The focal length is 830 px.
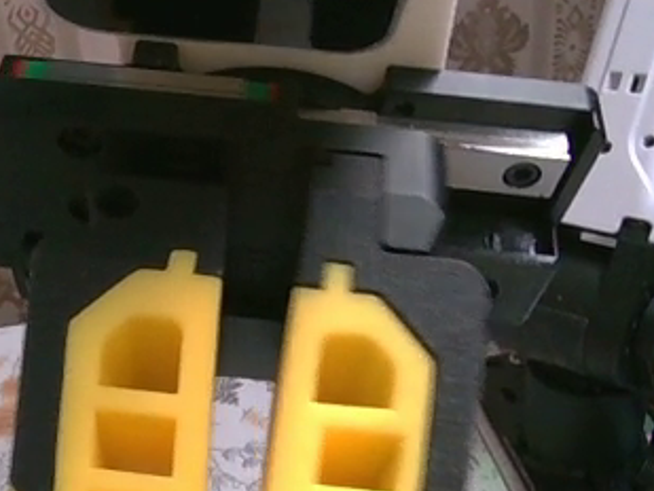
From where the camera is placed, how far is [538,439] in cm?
45.4

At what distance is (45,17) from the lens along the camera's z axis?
62.6 centimetres

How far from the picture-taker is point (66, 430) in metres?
0.10

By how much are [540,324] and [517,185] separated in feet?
0.92

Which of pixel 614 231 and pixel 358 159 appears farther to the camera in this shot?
pixel 614 231

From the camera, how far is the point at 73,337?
0.11 meters

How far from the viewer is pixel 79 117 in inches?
4.72

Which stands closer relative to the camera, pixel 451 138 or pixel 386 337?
pixel 386 337

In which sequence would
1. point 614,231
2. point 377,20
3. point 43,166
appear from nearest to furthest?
1. point 377,20
2. point 43,166
3. point 614,231

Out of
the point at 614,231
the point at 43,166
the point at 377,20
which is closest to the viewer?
the point at 377,20

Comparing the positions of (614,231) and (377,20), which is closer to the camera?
(377,20)

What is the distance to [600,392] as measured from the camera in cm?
42.7

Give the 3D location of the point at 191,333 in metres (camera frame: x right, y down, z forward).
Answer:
(-0.018, 0.012, 0.110)

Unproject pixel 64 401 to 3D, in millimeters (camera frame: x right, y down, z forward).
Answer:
(-34, 20, 104)

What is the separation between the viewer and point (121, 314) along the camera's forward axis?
10.9 centimetres

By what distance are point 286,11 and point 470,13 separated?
614mm

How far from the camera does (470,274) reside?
0.389 feet

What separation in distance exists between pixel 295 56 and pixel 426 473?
72mm

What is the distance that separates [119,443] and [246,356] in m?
0.05

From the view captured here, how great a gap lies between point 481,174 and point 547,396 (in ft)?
1.06

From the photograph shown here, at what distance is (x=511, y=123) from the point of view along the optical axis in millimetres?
140

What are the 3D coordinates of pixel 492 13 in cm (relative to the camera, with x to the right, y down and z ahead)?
(12.6, -17.8, 68.8)

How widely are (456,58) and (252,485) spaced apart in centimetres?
39.1
